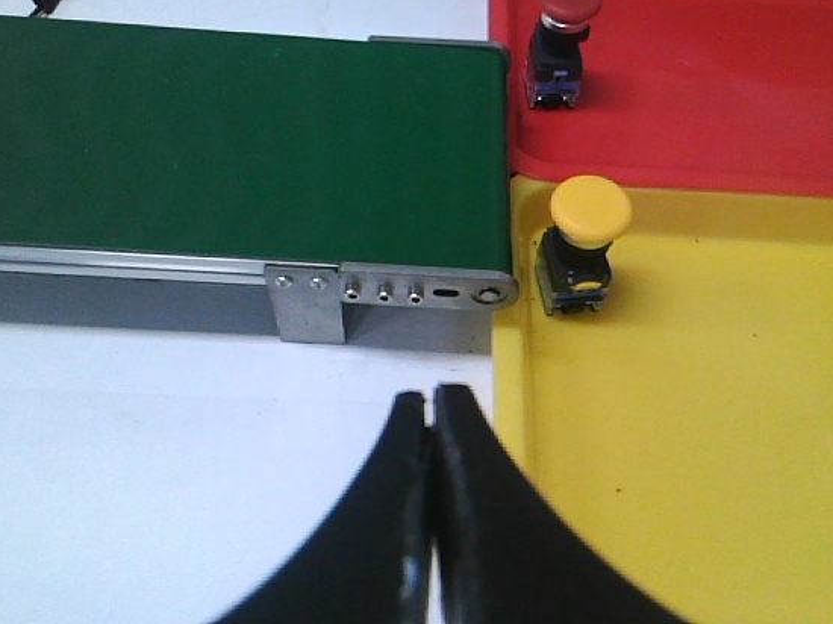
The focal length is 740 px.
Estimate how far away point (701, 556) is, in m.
0.326
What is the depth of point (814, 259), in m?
0.421
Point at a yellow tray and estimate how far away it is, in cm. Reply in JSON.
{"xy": [717, 426], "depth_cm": 36.1}
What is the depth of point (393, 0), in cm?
54.5
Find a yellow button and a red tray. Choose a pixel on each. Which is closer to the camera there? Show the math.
Yellow button: at (589, 206), depth ≈ 34.2 cm
Red tray: at (751, 55), depth ≈ 52.1 cm
Comparison: 34.2 < 52.1
Closer: yellow button
